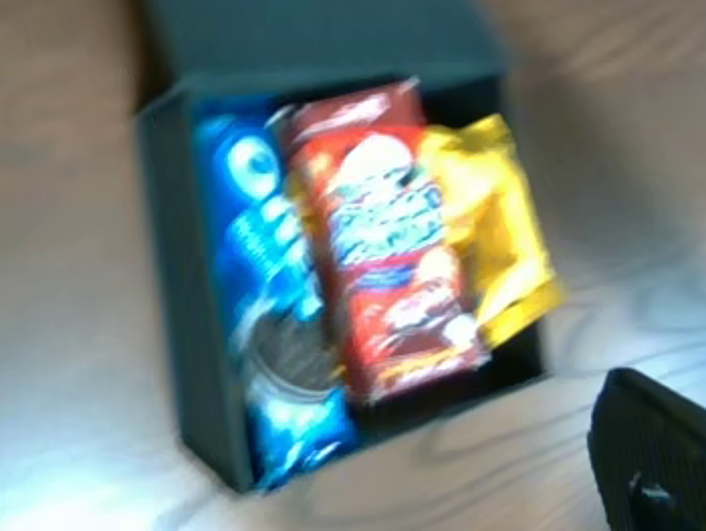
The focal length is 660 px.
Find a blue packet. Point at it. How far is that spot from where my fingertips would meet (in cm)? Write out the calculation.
Where the fingertips would meet: at (278, 400), depth ≈ 9.5 cm
Blue packet: at (265, 271), depth ≈ 29.8 cm
Ahead = object depth − fingertip depth = 29.8 − 9.5 = 20.3 cm
Right of the fingertips ≈ -0.8 cm
Down from the fingertips ≈ 1.3 cm
Total distance = √(ahead² + right² + down²) = √(20.3² + (-0.8)² + 1.3²) = 20.4 cm
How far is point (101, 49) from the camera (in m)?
0.35
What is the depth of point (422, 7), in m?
0.37
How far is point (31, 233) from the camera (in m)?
0.33
